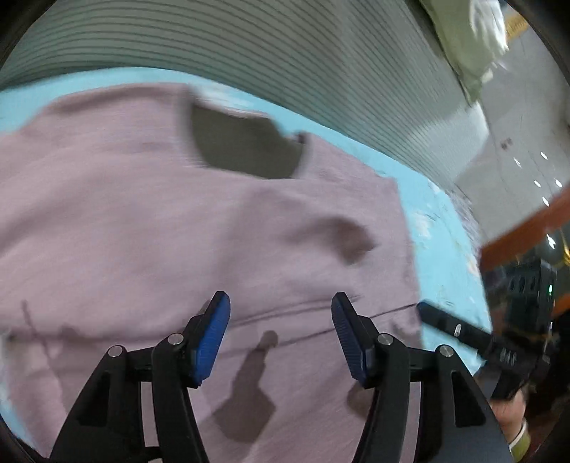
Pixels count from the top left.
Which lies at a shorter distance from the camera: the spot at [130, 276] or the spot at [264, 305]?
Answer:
The spot at [130, 276]
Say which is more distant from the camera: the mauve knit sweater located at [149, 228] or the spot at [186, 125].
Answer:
The spot at [186, 125]
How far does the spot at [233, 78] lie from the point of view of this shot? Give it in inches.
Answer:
8.6 inches
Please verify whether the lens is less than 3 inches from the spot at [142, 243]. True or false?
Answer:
False
